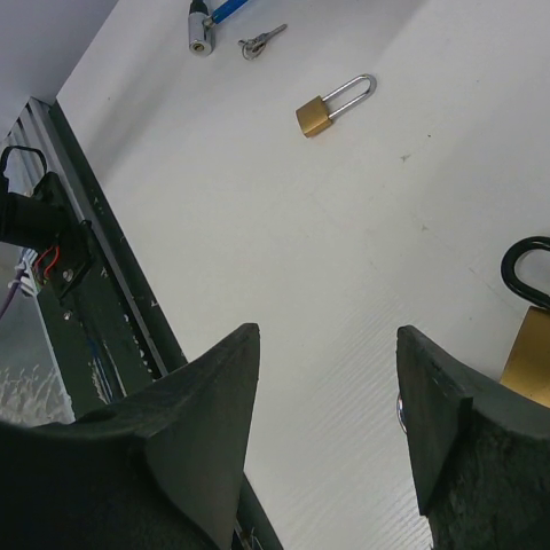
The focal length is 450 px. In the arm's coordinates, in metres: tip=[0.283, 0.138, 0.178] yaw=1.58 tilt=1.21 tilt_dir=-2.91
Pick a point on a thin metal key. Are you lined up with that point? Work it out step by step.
Thin metal key: at (252, 46)
Going straight down, the gripper lands at: (463, 370)
Error right in the image ≈ -0.182 m
Error up in the image ≈ 0.335 m
Image right, in the arm's axes = (cos(yaw), sin(yaw)) = (cos(1.58), sin(1.58)) = (-0.009, 1.000)
Image up, in the arm's axes = (-sin(yaw), cos(yaw)) = (-1.000, -0.009)
Move = error right × image right + error up × image up = -0.182 × (-0.009, 1.000) + 0.335 × (-1.000, -0.009) = (-0.333, -0.185) m
Goal = tip + move = (0.283, 0.138) + (-0.333, -0.185) = (-0.050, -0.047) m
Distance to move = √((-0.333)² + (-0.185)²) = 0.381 m
Lined up (within 0.02 m)? 0.381 ≥ 0.02, so no
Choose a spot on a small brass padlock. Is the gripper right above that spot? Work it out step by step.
Small brass padlock: at (314, 115)
Going straight down, the gripper lands at: (463, 370)
Error right in the image ≈ -0.105 m
Error up in the image ≈ 0.222 m
Image right, in the arm's axes = (cos(yaw), sin(yaw)) = (cos(1.58), sin(1.58)) = (-0.009, 1.000)
Image up, in the arm's axes = (-sin(yaw), cos(yaw)) = (-1.000, -0.009)
Move = error right × image right + error up × image up = -0.105 × (-0.009, 1.000) + 0.222 × (-1.000, -0.009) = (-0.221, -0.107) m
Goal = tip + move = (0.283, 0.138) + (-0.221, -0.107) = (0.062, 0.031) m
Distance to move = √((-0.221)² + (-0.107)²) = 0.246 m
Lined up (within 0.02 m)? 0.246 ≥ 0.02, so no
